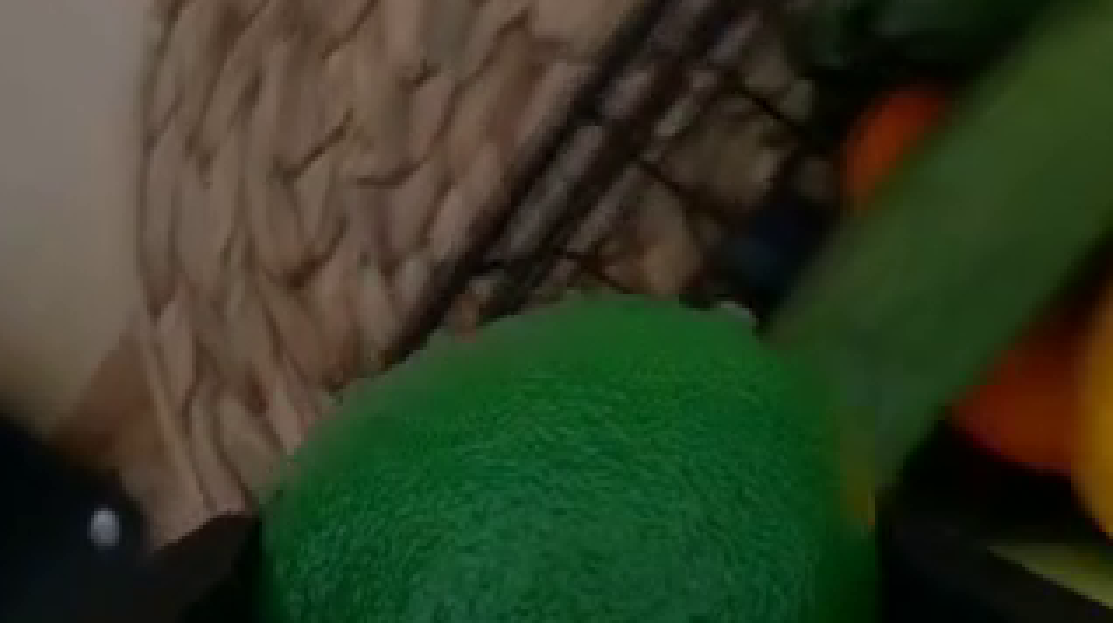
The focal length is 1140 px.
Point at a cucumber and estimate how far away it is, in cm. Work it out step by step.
Location: (1104, 99)
Endpoints: (964, 106), (1107, 240)
Apparent span = √((1107 − 964)² + (240 − 106)²) = 196 px
Physical span ≈ 2.9 cm
Distance = focal length × physical span ÷ apparent span = 1140 × 2.9 ÷ 196 = 16.9 cm
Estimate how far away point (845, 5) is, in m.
0.177
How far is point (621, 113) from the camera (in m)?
0.286
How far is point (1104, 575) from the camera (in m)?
0.205
